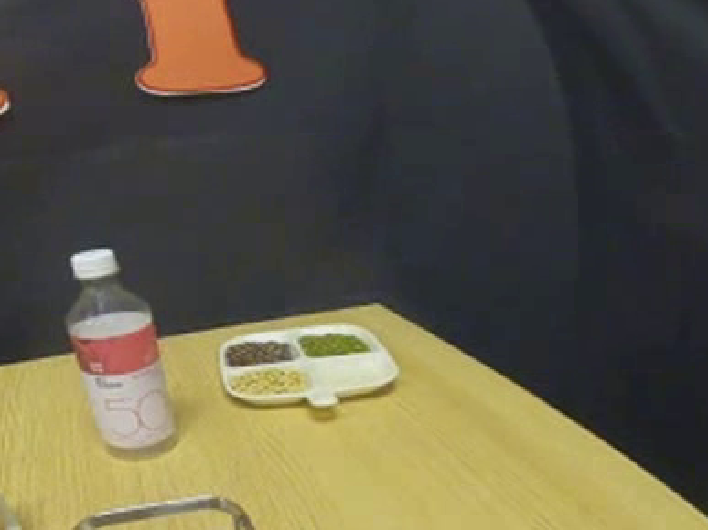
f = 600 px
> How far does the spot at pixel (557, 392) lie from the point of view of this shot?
102.8 cm.
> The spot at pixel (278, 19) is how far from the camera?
74.7 cm.
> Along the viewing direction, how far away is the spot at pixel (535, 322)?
99.5 cm.
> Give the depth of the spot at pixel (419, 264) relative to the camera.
89.5 cm.
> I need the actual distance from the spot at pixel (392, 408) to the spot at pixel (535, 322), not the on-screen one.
58.1 cm.
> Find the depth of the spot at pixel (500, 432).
44.8 cm.
